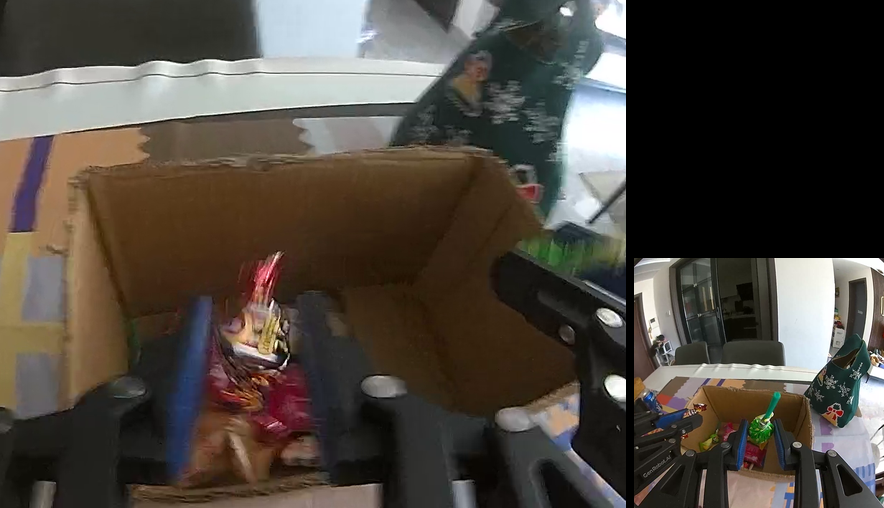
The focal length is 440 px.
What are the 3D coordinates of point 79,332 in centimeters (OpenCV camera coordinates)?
(-8.5, 3.2, 14.6)

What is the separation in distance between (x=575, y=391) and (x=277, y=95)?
45.3 cm

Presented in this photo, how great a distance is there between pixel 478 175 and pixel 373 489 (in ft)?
0.687

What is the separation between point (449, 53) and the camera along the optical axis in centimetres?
235.5

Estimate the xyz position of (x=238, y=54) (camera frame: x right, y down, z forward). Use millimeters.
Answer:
(-98, -273, 553)

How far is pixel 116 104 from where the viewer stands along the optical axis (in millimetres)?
446

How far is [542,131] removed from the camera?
32.9 centimetres

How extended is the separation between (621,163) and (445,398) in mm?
2362

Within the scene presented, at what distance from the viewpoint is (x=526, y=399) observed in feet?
0.771

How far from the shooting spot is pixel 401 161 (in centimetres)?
23.0

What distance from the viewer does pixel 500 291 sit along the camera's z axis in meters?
0.135

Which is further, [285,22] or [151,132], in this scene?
[285,22]

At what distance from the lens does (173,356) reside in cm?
9.1

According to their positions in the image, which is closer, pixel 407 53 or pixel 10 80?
pixel 10 80

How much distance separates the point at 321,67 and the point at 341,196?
1.297ft

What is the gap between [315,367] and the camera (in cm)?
9.3

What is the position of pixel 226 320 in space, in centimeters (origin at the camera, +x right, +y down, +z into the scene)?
(-2.2, 1.8, 11.3)

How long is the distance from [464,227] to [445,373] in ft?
0.366

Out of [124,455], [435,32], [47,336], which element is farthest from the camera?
[435,32]

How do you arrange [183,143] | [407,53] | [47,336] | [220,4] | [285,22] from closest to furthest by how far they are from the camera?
[47,336], [183,143], [220,4], [285,22], [407,53]

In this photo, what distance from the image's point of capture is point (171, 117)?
446 mm

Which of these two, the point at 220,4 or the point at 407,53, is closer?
the point at 220,4

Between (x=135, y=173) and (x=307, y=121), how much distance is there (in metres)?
0.323
